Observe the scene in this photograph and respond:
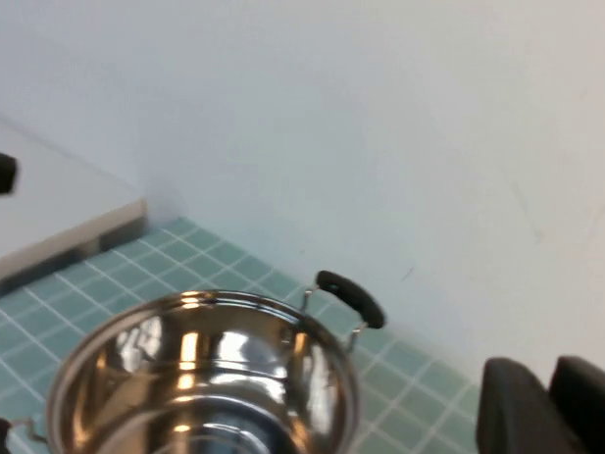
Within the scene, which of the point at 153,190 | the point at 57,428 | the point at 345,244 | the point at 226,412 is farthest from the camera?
the point at 153,190

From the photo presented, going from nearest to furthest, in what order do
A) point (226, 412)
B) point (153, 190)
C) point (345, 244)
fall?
point (226, 412) < point (345, 244) < point (153, 190)

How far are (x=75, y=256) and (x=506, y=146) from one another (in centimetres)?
61.1

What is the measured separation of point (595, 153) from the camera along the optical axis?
1.690 feet

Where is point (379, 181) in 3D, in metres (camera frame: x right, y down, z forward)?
(0.087, -0.051, 0.667)

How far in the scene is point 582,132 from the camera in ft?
1.686

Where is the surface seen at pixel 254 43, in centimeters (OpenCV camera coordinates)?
(-5.4, -20.8, 68.3)

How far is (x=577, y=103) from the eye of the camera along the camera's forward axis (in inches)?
19.90

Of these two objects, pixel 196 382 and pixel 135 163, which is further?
pixel 135 163

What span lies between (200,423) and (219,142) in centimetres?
38.2

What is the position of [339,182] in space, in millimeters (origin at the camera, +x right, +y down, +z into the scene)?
(44, -52, 702)

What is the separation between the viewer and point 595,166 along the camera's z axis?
0.520 m

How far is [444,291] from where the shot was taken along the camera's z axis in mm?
683

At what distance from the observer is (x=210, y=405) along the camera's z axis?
0.558 meters

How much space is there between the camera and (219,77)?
0.739 meters

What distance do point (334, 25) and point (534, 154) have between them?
234 millimetres

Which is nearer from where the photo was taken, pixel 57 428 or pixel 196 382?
pixel 57 428

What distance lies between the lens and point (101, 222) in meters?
0.875

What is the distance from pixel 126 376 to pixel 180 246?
29.4cm

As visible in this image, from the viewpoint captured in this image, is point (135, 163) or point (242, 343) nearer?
point (242, 343)

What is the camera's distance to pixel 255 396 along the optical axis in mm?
563

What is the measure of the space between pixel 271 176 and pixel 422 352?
28.7 cm

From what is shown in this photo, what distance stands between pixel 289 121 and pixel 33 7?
468 mm
